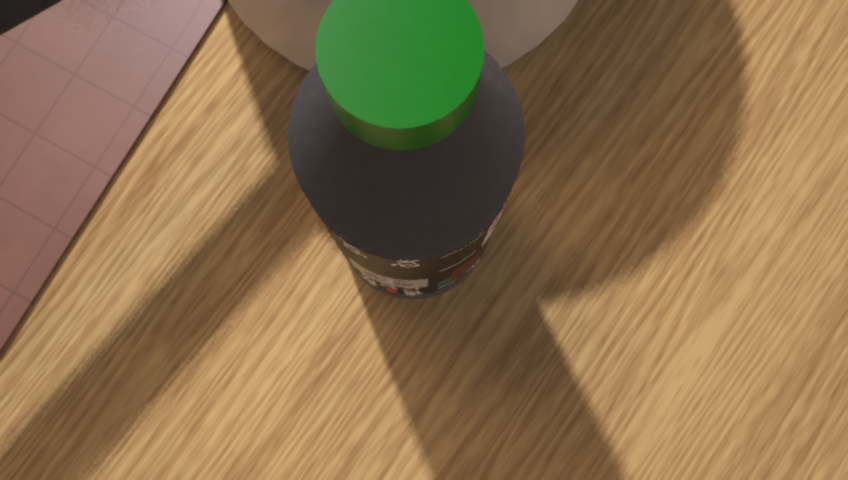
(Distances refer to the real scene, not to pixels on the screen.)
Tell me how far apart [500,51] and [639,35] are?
63mm

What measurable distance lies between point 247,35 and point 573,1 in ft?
0.42

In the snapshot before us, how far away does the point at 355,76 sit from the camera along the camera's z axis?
0.450 feet

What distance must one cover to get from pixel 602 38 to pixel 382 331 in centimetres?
14.3

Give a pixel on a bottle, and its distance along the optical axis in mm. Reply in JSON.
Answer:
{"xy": [408, 167], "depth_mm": 157}

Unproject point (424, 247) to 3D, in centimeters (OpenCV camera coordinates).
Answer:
(0.0, 0.2, 18.0)

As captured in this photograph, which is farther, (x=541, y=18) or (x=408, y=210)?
(x=541, y=18)

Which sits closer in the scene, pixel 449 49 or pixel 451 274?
pixel 449 49

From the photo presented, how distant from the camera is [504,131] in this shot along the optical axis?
6.81 inches

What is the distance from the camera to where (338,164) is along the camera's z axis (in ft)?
0.54

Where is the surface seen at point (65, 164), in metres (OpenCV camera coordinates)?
(-0.136, -0.029, 0.296)

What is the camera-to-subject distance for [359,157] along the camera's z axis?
0.16m

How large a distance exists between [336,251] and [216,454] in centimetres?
8.4

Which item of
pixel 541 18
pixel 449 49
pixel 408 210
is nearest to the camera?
pixel 449 49

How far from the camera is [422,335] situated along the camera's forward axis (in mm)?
286

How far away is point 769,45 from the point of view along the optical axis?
0.31 meters

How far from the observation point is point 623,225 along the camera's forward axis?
29.4 centimetres

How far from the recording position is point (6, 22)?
205mm
